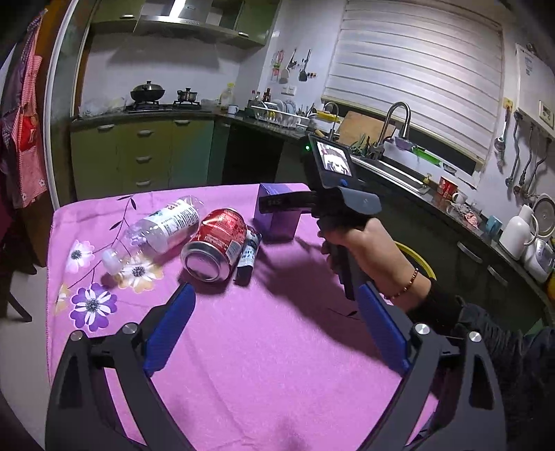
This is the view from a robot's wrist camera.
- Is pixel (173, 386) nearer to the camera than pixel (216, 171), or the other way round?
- Pixel (173, 386).
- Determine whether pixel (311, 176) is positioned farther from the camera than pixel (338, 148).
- No.
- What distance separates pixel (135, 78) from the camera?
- Approx. 51.2 in.
